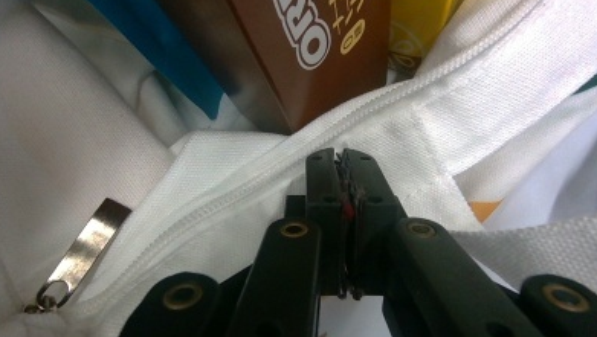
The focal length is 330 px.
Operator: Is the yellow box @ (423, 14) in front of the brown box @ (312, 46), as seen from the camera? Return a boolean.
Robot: False
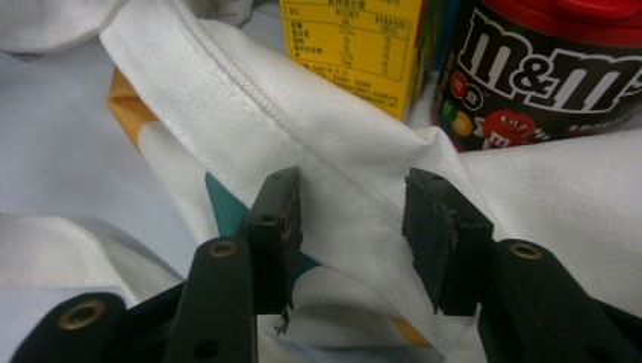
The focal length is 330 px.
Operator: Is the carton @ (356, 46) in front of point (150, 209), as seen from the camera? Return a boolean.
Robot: True
